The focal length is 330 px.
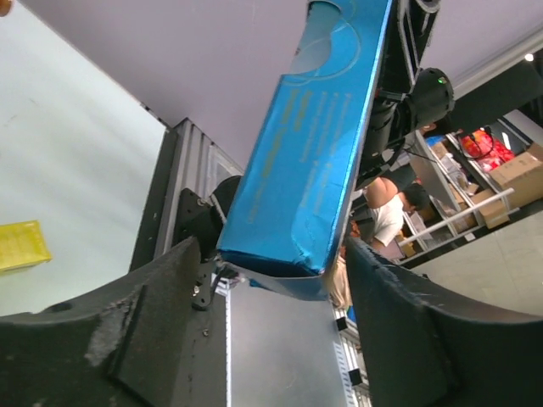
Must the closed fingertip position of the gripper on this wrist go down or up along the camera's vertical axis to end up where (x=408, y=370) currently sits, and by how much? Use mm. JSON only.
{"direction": "down", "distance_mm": 21}

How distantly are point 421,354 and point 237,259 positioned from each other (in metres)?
0.065

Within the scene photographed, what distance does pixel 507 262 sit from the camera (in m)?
3.891

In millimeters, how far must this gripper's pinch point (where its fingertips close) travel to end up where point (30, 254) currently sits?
227

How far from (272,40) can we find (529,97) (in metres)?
0.635

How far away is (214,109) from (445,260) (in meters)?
4.088

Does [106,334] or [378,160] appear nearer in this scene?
[106,334]

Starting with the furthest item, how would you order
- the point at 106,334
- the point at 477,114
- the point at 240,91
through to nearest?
the point at 477,114 > the point at 240,91 > the point at 106,334

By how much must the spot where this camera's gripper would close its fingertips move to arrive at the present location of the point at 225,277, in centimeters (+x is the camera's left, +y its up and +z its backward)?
(7.6, -9.5, -37.3)

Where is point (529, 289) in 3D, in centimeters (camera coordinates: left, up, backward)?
(-309.4, -101.5, -398.8)

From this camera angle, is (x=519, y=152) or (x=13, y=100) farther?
(x=519, y=152)

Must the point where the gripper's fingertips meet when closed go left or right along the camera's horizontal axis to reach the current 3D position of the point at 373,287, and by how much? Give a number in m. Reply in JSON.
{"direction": "right", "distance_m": 0.033}

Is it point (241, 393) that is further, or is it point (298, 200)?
point (241, 393)

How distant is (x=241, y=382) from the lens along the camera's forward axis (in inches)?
17.18

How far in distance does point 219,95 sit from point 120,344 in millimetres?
648

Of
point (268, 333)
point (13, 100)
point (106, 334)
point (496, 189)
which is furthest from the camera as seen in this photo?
point (496, 189)

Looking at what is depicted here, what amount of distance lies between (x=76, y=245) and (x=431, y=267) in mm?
4376

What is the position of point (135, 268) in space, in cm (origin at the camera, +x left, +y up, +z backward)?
(16.3, -7.3, -38.7)

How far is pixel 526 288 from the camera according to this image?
399.0 cm

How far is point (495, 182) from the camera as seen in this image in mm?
3625

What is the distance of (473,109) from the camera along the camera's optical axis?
2.614ft

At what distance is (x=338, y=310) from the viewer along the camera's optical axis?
844 millimetres

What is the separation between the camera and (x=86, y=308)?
2.90 inches

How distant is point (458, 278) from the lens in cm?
408.2

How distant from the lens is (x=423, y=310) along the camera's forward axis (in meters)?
0.071

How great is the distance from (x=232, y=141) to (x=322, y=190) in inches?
25.70

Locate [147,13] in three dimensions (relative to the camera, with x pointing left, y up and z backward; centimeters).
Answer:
(21.3, 32.1, -54.8)
